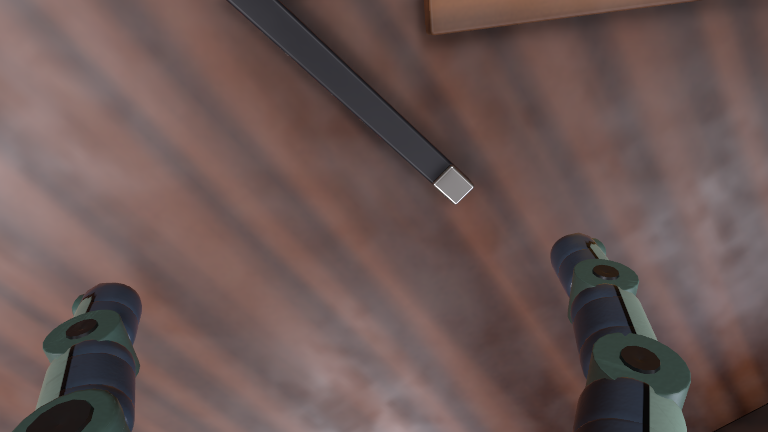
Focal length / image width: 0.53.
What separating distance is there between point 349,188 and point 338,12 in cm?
9.1

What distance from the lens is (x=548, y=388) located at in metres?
0.326

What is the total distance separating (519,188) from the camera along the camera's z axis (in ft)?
0.827

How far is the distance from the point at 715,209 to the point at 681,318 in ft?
0.289

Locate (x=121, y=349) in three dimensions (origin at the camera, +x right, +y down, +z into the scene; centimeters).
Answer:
(-4.4, 2.2, 7.0)

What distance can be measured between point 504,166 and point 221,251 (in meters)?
0.175

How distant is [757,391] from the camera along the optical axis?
1.155ft

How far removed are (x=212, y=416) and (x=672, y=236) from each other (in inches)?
13.53

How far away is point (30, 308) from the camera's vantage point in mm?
254

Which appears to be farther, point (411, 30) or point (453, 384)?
point (453, 384)

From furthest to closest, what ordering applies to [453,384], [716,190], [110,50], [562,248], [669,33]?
1. [453,384]
2. [716,190]
3. [669,33]
4. [110,50]
5. [562,248]

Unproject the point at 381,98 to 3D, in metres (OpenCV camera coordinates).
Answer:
(-0.001, -0.060, 0.213)

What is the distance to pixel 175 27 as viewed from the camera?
0.199 meters

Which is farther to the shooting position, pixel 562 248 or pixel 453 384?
pixel 453 384

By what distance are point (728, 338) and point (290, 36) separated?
0.379 metres

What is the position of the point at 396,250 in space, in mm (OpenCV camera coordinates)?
(8, 22, 262)

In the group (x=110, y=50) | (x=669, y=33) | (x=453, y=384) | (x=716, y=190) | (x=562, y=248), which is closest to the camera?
(x=562, y=248)

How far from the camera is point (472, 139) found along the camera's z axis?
9.32 inches

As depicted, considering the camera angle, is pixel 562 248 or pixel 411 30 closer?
pixel 562 248

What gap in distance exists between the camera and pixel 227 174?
0.231 m

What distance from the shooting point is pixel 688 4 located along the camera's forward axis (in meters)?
0.218

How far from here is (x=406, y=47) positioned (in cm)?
21.3

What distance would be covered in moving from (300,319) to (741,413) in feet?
1.273
